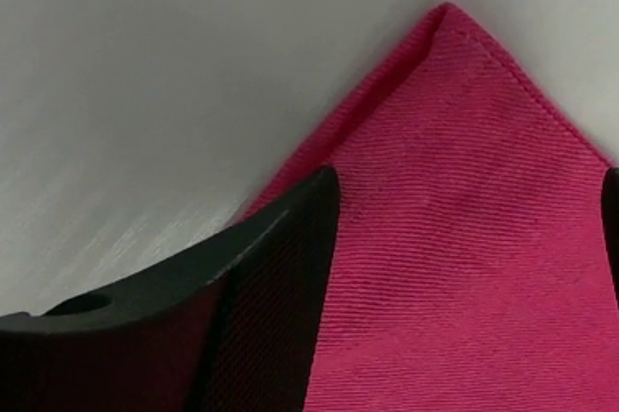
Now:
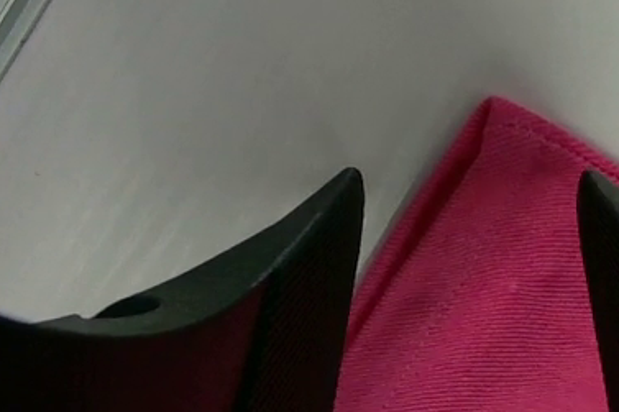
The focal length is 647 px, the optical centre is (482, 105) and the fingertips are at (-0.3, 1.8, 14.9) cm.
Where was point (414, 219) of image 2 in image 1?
[348, 111]
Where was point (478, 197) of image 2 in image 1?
[417, 100]
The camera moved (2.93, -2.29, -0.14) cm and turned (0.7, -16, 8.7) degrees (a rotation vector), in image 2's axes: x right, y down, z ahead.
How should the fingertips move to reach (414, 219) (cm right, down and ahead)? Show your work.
Same point in image 1: (348, 111)
Lens distortion: small
Corrected for the turn = (348, 111) rotated by (-0.7, 16, -8.7) degrees = (533, 125)
Shift in x = 533 − 414 = 119 px
Pixels from centre = 533 − 482 = 51 px
Depth = (focal length × move right − pixels from centre × move ahead) ÷ shift = (647 × 2.93 − 51 × (-0.14)) ÷ 119 = (1895.71 − (-7.14)) ÷ 119 = 1902.85 ÷ 119 = 16.0 cm
Right of the camera = (x − centre x) × depth ÷ focal length = (414 − 482) × 16.0 ÷ 647 = -1.7 cm
Down from the camera = (y − centre y) × depth ÷ focal length = (219 − 105) × 16.0 ÷ 647 = 2.8 cm
Offset = (right, down, depth) − fingertips = (-1.7, 2.8, 16.0) − (-0.3, 1.8, 14.9) = (-1.4, 1.0, 1.1) cm
Between the fingers? maybe
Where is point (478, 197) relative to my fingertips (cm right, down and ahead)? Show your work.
Same point in image 1: (417, 100)
Lens distortion: small
Corrected for the turn = (417, 100) rotated by (-0.7, 16, -8.7) degrees = (599, 104)
Shift in x = 599 − 478 = 121 px
Pixels from centre = 599 − 482 = 117 px
Depth = (focal length × move right − pixels from centre × move ahead) ÷ shift = (647 × 2.93 − 117 × (-0.14)) ÷ 121 = (1895.71 − (-16.38)) ÷ 121 = 1912.09 ÷ 121 = 15.8 cm
Right of the camera = (x − centre x) × depth ÷ focal length = (478 − 482) × 15.8 ÷ 647 = -0.1 cm
Down from the camera = (y − centre y) × depth ÷ focal length = (197 − 105) × 15.8 ÷ 647 = 2.2 cm
Offset = (right, down, depth) − fingertips = (-0.1, 2.2, 15.8) − (-0.3, 1.8, 14.9) = (0.2, 0.4, 0.9) cm
Between the fingers? maybe
